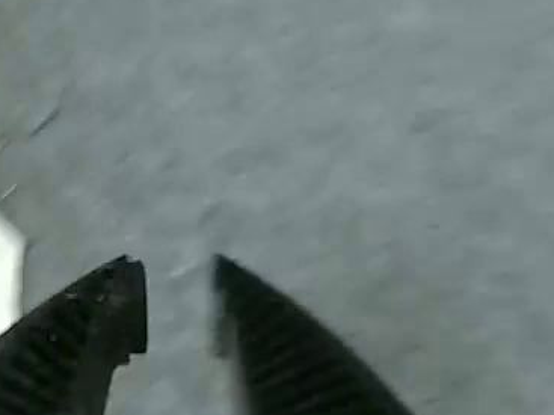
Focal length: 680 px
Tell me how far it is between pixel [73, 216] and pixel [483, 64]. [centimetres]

Looks like 22.0 centimetres.

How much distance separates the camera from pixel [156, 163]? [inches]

Roughly 11.6 inches.

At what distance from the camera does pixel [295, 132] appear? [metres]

About 0.320 metres.

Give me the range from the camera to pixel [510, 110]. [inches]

It's about 14.5 inches away.

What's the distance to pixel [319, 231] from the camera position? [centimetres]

Maybe 32.4 centimetres.

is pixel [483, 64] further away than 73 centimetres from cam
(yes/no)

No

